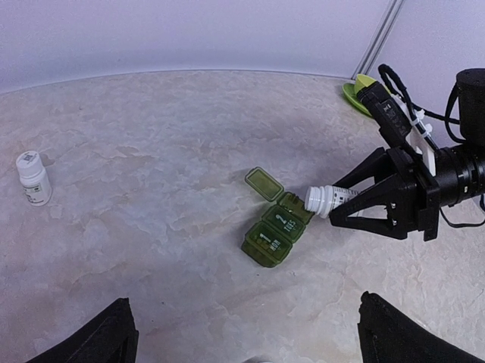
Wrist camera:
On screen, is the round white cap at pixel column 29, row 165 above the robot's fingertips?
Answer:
yes
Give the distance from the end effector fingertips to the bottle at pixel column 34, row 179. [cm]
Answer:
22.6 cm
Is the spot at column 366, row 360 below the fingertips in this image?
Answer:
yes
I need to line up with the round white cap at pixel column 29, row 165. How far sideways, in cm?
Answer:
19.4 cm to the left
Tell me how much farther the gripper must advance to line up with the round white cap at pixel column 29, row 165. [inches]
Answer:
4.4 in
